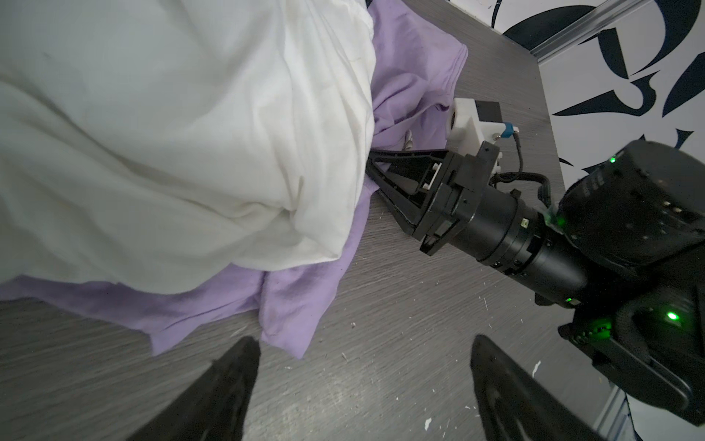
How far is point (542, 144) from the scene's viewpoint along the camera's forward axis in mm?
528

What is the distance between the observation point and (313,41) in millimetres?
142

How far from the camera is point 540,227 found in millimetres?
185

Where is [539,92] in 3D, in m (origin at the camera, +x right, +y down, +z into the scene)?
(0.419, -0.262, 0.572)

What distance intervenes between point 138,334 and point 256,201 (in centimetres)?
10.8

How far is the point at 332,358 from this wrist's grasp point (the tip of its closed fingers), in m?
0.13

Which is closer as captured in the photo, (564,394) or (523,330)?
(523,330)

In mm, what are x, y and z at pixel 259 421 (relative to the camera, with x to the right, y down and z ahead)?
(-70, 136, 170)

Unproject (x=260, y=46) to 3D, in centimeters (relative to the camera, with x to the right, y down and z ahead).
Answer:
(-4.3, -6.8, 10.7)

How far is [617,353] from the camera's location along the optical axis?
0.16m

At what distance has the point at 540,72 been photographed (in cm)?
59.3

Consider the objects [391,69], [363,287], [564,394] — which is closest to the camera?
[363,287]

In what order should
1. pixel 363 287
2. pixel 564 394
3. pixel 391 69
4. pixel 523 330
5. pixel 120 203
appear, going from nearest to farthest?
pixel 120 203
pixel 363 287
pixel 391 69
pixel 523 330
pixel 564 394

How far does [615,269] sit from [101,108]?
10.80 inches

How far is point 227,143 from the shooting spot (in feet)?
0.34

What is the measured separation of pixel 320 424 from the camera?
0.19 metres

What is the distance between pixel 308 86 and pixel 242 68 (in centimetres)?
4.2

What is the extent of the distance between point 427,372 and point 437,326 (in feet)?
0.15

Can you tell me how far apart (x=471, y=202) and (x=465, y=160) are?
0.03 meters

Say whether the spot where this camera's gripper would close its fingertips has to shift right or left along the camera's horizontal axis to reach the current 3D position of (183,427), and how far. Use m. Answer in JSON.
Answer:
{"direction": "left", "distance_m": 0.041}

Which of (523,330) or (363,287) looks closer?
(363,287)

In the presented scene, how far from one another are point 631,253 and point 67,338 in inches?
12.43

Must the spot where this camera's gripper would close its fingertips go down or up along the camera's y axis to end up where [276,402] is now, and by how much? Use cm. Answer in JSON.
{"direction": "down", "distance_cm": 7.8}

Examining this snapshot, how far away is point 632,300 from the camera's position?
15.5cm

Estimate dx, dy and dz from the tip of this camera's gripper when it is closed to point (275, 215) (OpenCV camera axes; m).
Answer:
(-0.049, -0.049, 0.053)

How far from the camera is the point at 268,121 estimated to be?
11.2cm
